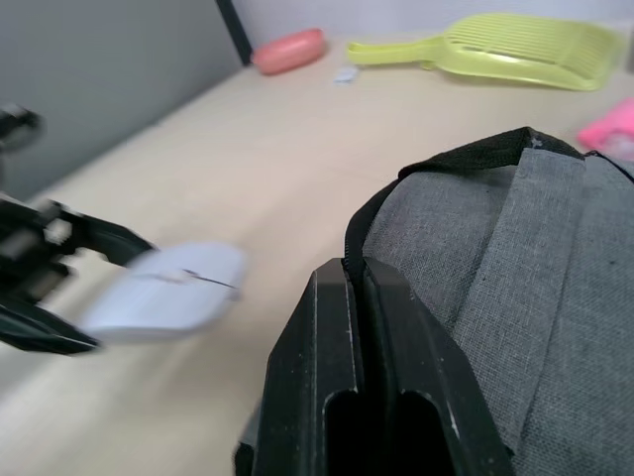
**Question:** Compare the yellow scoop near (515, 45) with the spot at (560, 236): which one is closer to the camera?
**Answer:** spot at (560, 236)

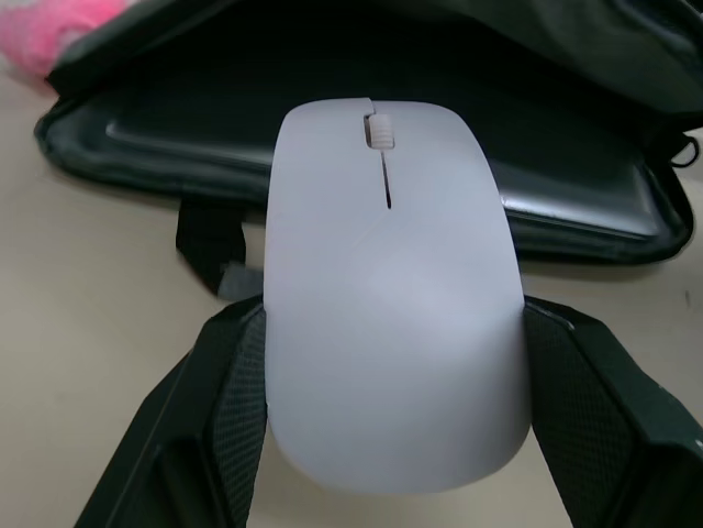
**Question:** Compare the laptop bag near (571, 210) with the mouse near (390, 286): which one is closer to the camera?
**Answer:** mouse

